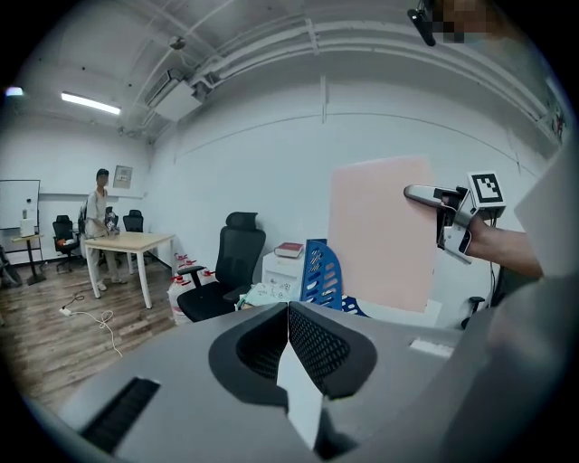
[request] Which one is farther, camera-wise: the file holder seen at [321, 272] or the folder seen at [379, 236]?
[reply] That's the file holder.
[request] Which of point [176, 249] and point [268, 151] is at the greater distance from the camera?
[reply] Point [176, 249] is further away.
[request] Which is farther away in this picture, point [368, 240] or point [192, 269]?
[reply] That would be point [192, 269].
